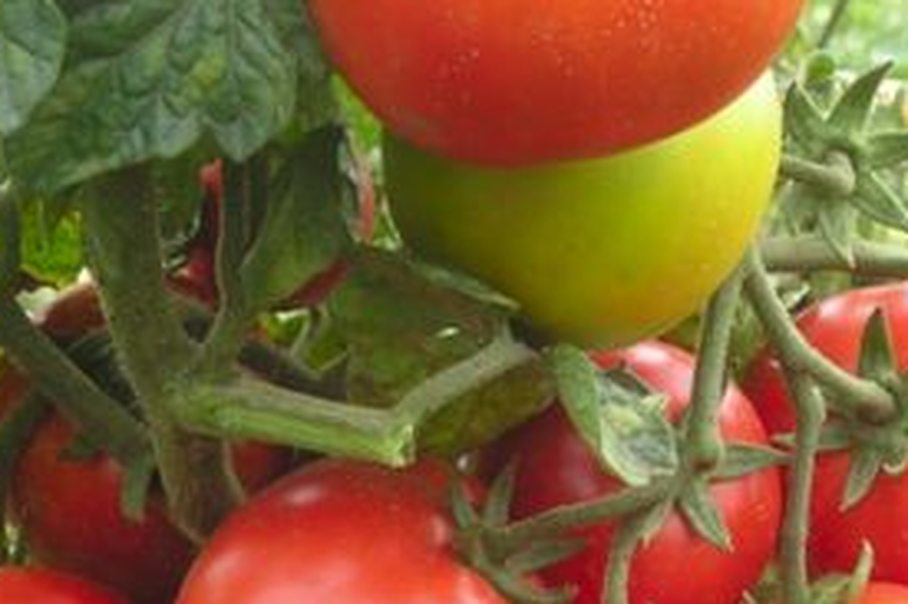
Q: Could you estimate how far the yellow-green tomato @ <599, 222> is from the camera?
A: 58.1cm
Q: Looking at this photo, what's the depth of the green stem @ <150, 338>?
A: 60.1cm
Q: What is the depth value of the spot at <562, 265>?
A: 58.4cm
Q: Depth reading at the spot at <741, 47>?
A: 54.2cm
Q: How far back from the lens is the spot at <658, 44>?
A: 53.4cm
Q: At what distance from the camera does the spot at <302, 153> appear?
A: 58.0cm
